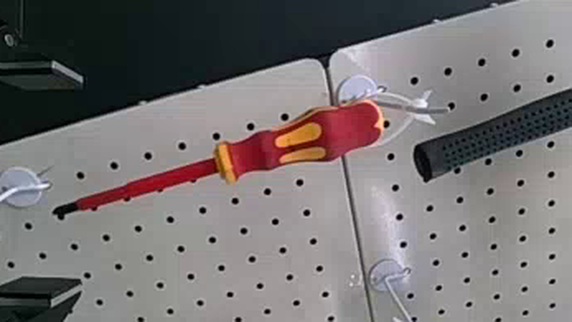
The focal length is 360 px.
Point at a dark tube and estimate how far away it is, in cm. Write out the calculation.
Pixel: (508, 131)
Edge pixels: (498, 116), (509, 147)
Span in the image = √((509 - 498)² + (147 - 116)²) = 33 px
Real span ≈ 2.1 cm
Distance from the camera = focal length · real span / span in the image = 360 · 2.1 / 33 = 22.9 cm
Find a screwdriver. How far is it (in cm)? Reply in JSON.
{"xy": [302, 141], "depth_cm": 20.2}
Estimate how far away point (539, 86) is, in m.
0.30
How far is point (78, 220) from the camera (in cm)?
30.4
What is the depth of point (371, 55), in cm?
28.6
